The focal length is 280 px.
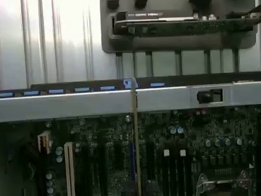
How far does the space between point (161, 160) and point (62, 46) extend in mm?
197

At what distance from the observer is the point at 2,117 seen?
19.8 centimetres

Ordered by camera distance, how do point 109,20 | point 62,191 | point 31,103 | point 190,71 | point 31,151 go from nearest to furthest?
point 31,103
point 31,151
point 109,20
point 62,191
point 190,71

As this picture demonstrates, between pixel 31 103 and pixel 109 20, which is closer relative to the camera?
pixel 31 103

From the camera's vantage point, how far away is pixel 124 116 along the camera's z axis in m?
0.357

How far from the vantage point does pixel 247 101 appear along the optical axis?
21.1cm

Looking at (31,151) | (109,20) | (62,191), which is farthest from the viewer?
(62,191)

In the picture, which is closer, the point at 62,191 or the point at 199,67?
the point at 62,191

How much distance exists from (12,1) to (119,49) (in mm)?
153

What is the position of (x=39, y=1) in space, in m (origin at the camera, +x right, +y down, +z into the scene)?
(-0.119, -0.126, 0.365)

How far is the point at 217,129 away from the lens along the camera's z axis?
364 millimetres

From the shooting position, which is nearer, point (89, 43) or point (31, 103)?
point (31, 103)

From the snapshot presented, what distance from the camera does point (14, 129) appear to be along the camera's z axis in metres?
0.274

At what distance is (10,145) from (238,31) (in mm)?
289

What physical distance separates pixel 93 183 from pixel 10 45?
0.210 m

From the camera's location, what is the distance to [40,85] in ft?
1.151

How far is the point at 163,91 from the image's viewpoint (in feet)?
0.676

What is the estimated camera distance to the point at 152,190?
137 millimetres

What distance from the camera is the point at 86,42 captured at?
1.210 ft

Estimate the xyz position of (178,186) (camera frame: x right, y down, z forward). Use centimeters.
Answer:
(6.3, 11.5, 36.0)

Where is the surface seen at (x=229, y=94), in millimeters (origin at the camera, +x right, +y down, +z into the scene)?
(74, -3, 210)

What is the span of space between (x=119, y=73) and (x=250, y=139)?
194 mm

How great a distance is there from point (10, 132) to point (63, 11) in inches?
7.17
